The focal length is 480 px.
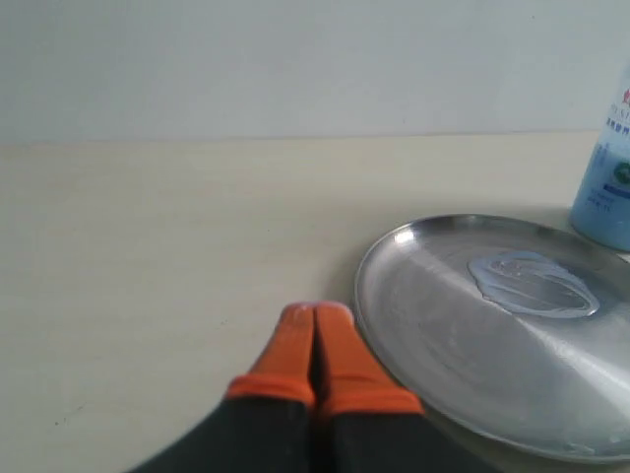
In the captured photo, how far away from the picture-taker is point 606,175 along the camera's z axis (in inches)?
17.87

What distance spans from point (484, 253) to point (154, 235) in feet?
1.040

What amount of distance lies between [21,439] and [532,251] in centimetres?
42.8

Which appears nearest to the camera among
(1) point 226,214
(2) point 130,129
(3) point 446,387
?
(3) point 446,387

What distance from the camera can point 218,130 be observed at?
0.660 metres

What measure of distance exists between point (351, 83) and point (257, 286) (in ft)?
1.141

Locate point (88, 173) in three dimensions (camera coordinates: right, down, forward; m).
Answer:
(-0.264, -0.047, 0.573)

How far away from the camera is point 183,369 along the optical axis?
0.335 metres

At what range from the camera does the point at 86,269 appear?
424mm

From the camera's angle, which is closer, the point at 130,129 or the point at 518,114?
the point at 130,129

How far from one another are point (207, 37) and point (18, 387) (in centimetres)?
43.0

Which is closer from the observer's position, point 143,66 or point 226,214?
point 226,214

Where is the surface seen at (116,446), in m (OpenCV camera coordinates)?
(-0.115, 0.136, 0.286)

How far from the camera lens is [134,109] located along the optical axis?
24.76 inches

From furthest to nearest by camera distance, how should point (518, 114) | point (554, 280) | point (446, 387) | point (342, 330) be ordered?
point (518, 114)
point (554, 280)
point (446, 387)
point (342, 330)

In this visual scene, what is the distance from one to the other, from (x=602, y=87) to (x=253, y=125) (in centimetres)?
50.1

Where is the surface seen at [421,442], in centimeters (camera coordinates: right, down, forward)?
(1.5, 3.1, 6.7)

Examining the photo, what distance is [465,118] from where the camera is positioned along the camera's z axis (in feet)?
2.295

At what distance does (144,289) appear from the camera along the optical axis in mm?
404

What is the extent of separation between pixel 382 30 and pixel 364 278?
1.161ft

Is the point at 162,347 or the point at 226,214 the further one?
the point at 226,214

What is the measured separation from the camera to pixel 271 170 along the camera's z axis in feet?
1.954

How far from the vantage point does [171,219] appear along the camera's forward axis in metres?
0.496
